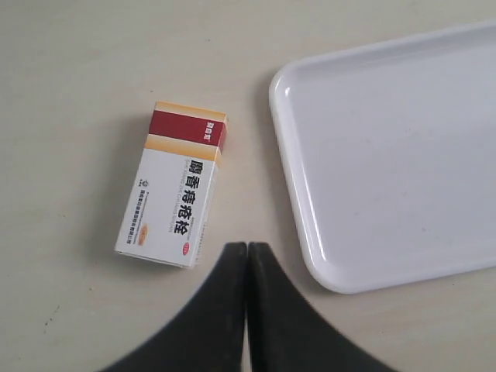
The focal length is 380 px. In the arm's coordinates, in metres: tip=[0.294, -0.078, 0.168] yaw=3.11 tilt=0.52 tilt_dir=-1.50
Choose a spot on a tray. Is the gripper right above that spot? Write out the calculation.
Tray: at (384, 124)
Where the gripper would land: (263, 246)
Offset right in the picture ≈ 0.103 m
Offset up in the picture ≈ 0.102 m
Picture right, in the arm's axes = (cos(yaw), sin(yaw)) = (cos(3.11), sin(3.11)) = (-1.000, 0.032)
Picture up, in the arm's axes = (-sin(yaw), cos(yaw)) = (-0.032, -1.000)
Move = offset right × picture right + offset up × picture up = 0.103 × (-1.000, 0.032) + 0.102 × (-0.032, -1.000) = (-0.106, -0.099) m
New position = tip + move = (0.294, -0.078) + (-0.106, -0.099) = (0.188, -0.177) m
Distance to move = √((-0.106)² + (-0.099)²) = 0.145 m
Lined up (within 0.02 m)? 0.145 ≥ 0.02, so no
